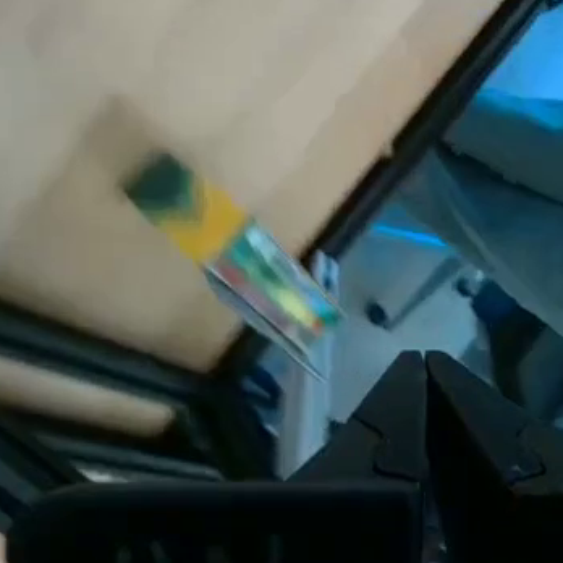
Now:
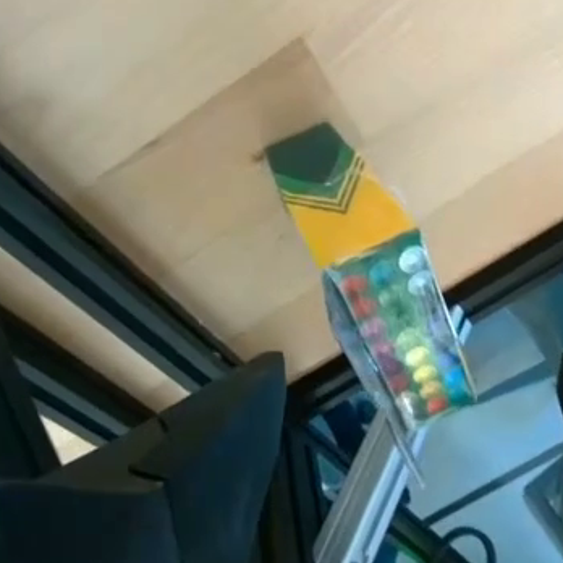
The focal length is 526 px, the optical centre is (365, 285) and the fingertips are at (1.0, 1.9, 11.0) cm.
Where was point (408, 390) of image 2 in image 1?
[292, 324]
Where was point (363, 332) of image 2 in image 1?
[246, 299]
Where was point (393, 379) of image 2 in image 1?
[280, 321]
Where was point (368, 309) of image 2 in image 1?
[243, 282]
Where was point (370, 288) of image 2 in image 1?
[238, 267]
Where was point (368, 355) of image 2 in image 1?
[255, 312]
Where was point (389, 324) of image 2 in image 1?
[261, 285]
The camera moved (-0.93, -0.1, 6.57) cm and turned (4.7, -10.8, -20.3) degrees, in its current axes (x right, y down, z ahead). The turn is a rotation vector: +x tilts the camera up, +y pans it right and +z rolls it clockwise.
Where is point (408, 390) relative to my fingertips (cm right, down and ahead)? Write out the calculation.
Match in image 1: (292, 324)
Lens distortion: small
With the camera's turn undone = (292, 324) rotated by (-4.7, 10.8, 20.3) degrees = (373, 356)
Disparity in x = 373 − 408 = -35 px
Pixels from centre = 373 − 365 = 8 px
Depth = (focal length × move right − pixels from centre × move ahead) / disparity = (526 × (-0.93) − 8 × 6.57) / (-35) = (-489.18 − 52.56) / (-35) = -541.74 / (-35) = 15.5 cm
Right of the camera = (x − centre x) × depth / focal length = (408 − 365) × 15.5 / 526 = 1.3 cm
Down from the camera = (y − centre y) × depth / focal length = (390 − 285) × 15.5 / 526 = 3.1 cm
Offset = (right, down, depth) − fingertips = (1.3, 3.1, 15.5) − (1.0, 1.9, 11.0) = (0.3, 1.2, 4.5) cm
Between the fingers? no
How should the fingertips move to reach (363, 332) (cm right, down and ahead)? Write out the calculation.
Match in image 1: (246, 299)
Lens distortion: small
With the camera's turn undone = (246, 299) rotated by (-4.7, 10.8, 20.3) degrees = (340, 317)
Disparity in x = 340 − 363 = -23 px
Pixels from centre = 340 − 365 = -25 px
Depth = (focal length × move right − pixels from centre × move ahead) / disparity = (526 × (-0.93) − (-25) × 6.57) / (-23) = (-489.18 − (-164.25)) / (-23) = -324.93 / (-23) = 14.1 cm
Right of the camera = (x − centre x) × depth / focal length = (363 − 365) × 14.1 / 526 = -0.1 cm
Down from the camera = (y − centre y) × depth / focal length = (332 − 285) × 14.1 / 526 = 1.3 cm
Offset = (right, down, depth) − fingertips = (-0.1, 1.3, 14.1) − (1.0, 1.9, 11.0) = (-1.1, -0.6, 3.1) cm
Between the fingers? no
